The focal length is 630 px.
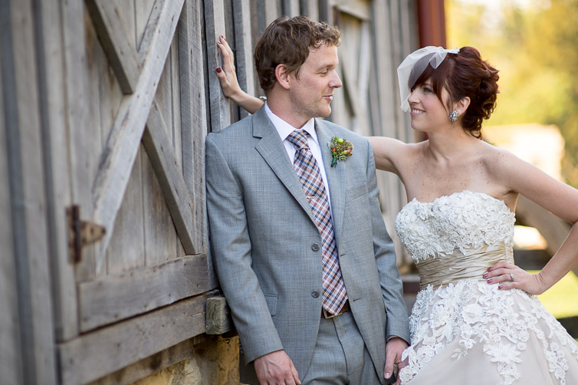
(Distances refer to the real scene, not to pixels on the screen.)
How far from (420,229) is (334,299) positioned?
0.64 meters

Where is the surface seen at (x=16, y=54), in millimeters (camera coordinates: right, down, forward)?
(-718, -364, 1675)

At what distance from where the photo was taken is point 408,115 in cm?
556

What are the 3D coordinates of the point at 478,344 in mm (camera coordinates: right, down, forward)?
(802, 643, 2637)

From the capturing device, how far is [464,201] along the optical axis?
291 cm

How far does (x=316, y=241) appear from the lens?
101 inches

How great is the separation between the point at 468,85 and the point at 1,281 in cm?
226

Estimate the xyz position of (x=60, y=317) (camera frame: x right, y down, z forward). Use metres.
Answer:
(-0.65, 0.35, 1.79)

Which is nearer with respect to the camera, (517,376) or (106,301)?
(106,301)

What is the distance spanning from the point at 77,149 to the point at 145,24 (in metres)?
0.68

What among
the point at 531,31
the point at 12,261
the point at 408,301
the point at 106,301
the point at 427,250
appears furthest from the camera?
the point at 531,31

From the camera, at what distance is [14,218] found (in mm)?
1699

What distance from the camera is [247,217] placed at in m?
2.59

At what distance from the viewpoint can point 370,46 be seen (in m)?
4.94

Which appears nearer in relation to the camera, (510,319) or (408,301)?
(510,319)

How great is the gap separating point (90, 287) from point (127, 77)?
0.72 metres

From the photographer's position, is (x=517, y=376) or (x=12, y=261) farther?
(x=517, y=376)

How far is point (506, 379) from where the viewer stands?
98.4 inches

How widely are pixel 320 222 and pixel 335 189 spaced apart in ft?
0.52

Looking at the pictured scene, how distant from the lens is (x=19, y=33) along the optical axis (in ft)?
5.56

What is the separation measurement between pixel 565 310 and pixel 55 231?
8310 millimetres

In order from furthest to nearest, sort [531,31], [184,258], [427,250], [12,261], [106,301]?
[531,31] → [427,250] → [184,258] → [106,301] → [12,261]

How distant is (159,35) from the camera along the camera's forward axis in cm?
235
